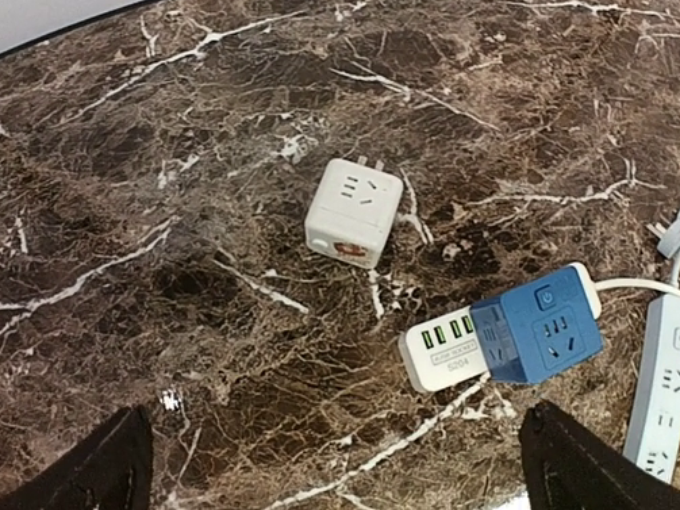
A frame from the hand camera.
(1) Is the blue cube socket closer to the image's left edge than to its right edge?
[A] no
[B] yes
Solution: [A] no
(2) Horizontally speaking, is the power strip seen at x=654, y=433 between the blue cube socket and the left edge of the image?
[A] no
[B] yes
Solution: [A] no
(3) If the white cube adapter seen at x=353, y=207 rolls and bumps the power strip, does the power strip get pushed right or left as the camera sees it?
[A] left
[B] right
Solution: [B] right
(4) If objects were handed over in order from the top of the image to the bottom, which of the power strip or the white cube adapter would be handed over last?
[A] the white cube adapter
[B] the power strip
Solution: [B] the power strip
